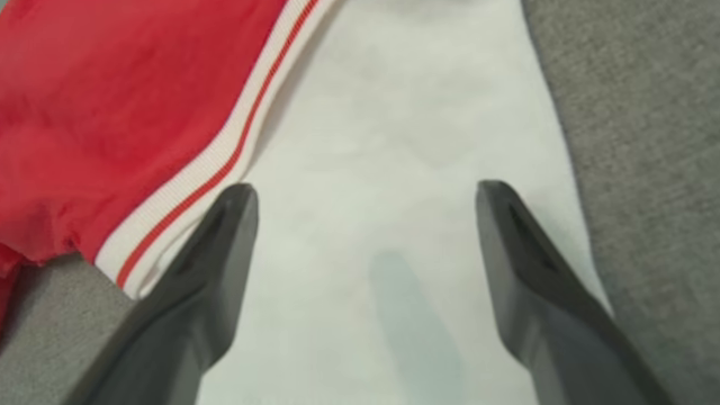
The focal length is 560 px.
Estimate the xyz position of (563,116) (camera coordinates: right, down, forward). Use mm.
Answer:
(40, -17, 108)

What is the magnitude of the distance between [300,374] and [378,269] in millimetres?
32

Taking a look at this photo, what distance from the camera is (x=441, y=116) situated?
124 mm

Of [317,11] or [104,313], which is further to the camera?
[104,313]

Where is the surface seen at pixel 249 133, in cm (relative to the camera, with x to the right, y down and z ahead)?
(-3.1, -2.0, 15.3)

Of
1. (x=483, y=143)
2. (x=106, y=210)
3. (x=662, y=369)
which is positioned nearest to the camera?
(x=662, y=369)

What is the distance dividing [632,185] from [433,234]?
0.133ft

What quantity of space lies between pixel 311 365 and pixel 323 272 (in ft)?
0.070

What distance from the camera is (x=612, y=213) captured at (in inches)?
3.95

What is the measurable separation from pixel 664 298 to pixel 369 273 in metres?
0.059

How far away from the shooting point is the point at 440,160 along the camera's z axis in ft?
0.403

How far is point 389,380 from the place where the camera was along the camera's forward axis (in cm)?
12.3

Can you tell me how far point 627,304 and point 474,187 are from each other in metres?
0.036

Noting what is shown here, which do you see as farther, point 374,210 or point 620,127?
point 374,210

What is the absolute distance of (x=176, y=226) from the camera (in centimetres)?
16.5

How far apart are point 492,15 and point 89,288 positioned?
0.572 ft

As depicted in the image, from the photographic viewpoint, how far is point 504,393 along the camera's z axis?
4.26 inches

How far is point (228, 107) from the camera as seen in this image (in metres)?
0.159

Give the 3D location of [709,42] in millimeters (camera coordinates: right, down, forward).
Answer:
(61, -28, 95)

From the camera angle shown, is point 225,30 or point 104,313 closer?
point 225,30

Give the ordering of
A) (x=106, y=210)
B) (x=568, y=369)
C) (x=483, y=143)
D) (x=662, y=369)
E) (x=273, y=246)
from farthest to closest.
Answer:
1. (x=106, y=210)
2. (x=273, y=246)
3. (x=483, y=143)
4. (x=662, y=369)
5. (x=568, y=369)

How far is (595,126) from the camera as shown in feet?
0.341

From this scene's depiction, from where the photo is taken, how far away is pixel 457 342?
4.54 inches
